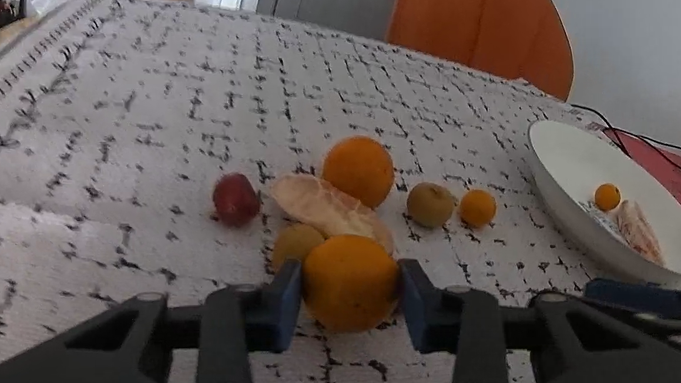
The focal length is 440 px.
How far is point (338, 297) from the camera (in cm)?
13.8
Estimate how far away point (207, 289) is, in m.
0.175
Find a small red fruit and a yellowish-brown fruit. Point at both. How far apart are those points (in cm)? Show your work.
Small red fruit: pixel (236, 198), depth ≈ 20.3 cm
Yellowish-brown fruit: pixel (295, 244), depth ≈ 18.7 cm
Gap across the image ≈ 3.6 cm
Depth gap = 20.3 − 18.7 = 1.6 cm
Straight-line distance = √(gap across the image² + depth gap²) = √(3.6² + 1.6²) = 3.9 cm
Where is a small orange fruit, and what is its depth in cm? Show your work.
Pixel: (477, 207)
Opposite edges: (466, 224), (488, 192)
Span in pixels = √((488 − 466)² + (224 − 192)²) = 39 px
True span ≈ 2.5 cm
Depth = focal length × true span ÷ span in pixels = 440 × 2.5 ÷ 39 = 28.2 cm
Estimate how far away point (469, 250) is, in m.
0.254
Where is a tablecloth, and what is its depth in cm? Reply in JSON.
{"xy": [135, 103], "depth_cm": 26.0}
